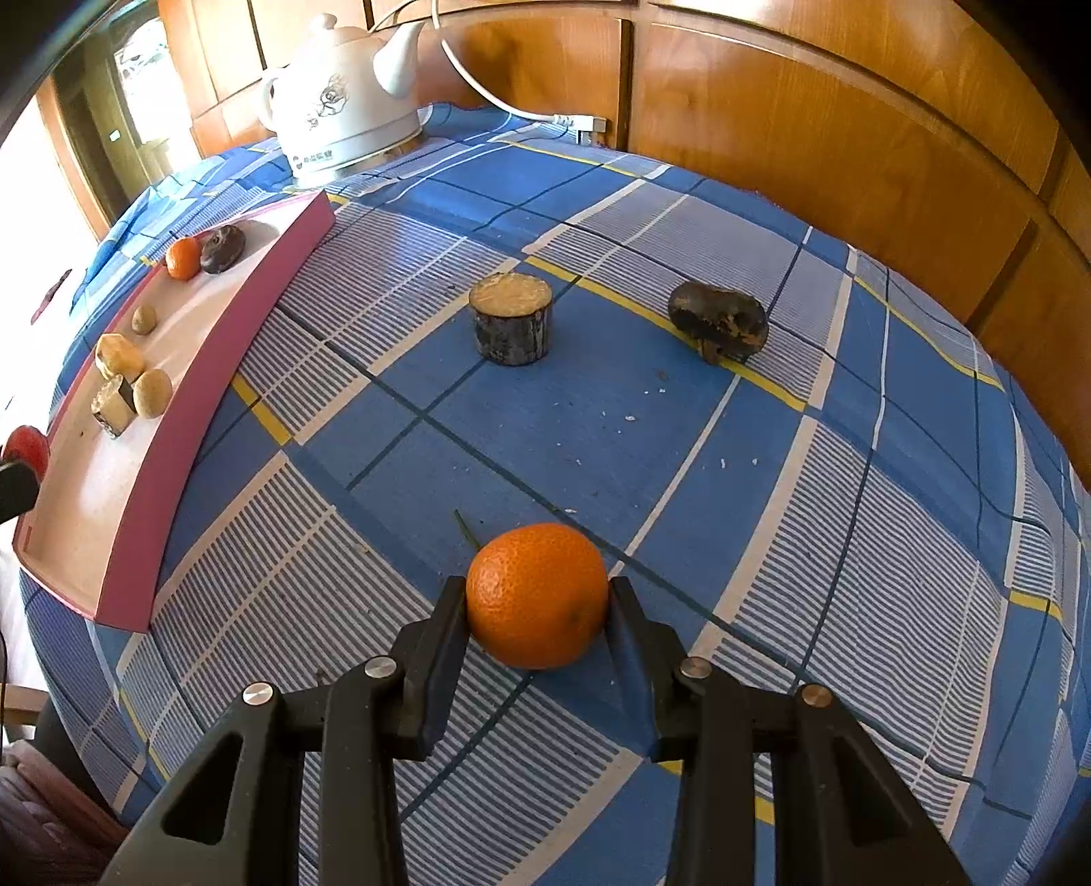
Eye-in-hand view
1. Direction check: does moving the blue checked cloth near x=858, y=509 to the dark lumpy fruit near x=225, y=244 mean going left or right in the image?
Left.
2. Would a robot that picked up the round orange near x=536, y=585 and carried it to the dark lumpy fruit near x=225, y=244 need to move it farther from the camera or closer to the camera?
Farther.
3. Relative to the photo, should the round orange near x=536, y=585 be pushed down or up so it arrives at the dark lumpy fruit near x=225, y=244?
Up.
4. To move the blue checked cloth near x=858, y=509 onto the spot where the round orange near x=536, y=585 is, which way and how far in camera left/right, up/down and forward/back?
Left by 13.8 cm, down by 1.2 cm and back by 4.1 cm.
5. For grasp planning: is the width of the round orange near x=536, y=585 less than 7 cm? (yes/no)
Yes.
